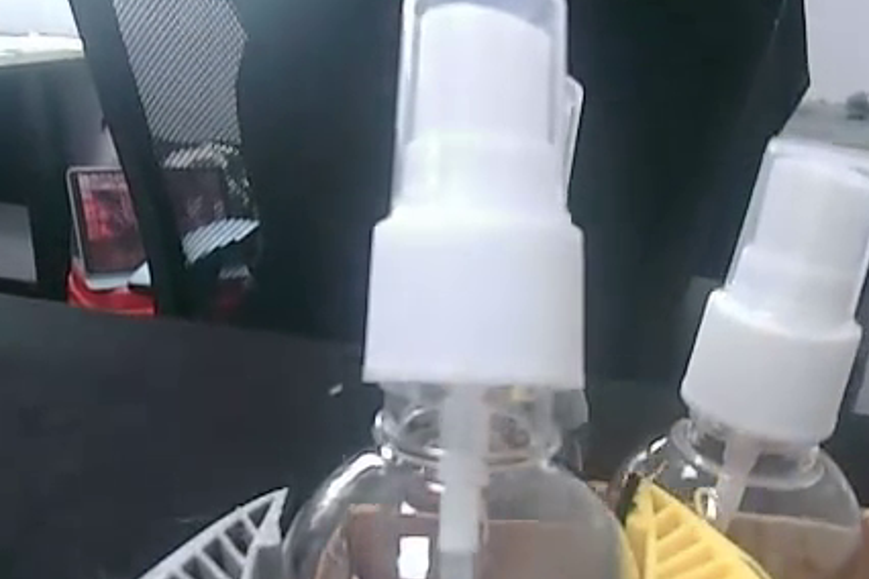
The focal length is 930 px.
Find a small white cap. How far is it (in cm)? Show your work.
Location: (778, 337)
Edge pixels: (749, 435), (833, 148)
Size in the image = √((833 - 749)² + (435 - 148)²) = 299 px
True size ≈ 4.3 cm
Depth = focal length × true size / size in the image = 930 × 4.3 / 299 = 13.4 cm
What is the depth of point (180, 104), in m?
0.68
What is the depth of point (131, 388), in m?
0.40
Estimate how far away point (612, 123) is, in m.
0.59
